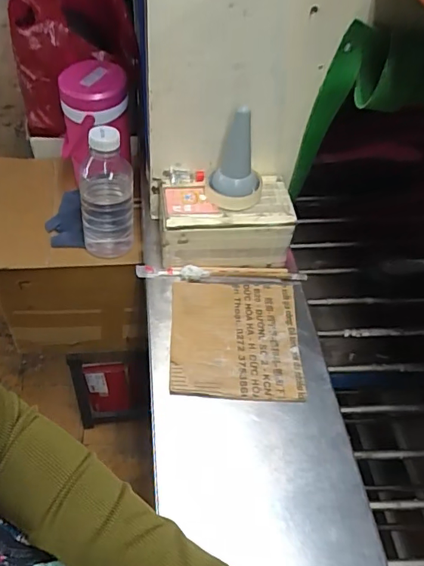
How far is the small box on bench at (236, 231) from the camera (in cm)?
74.3
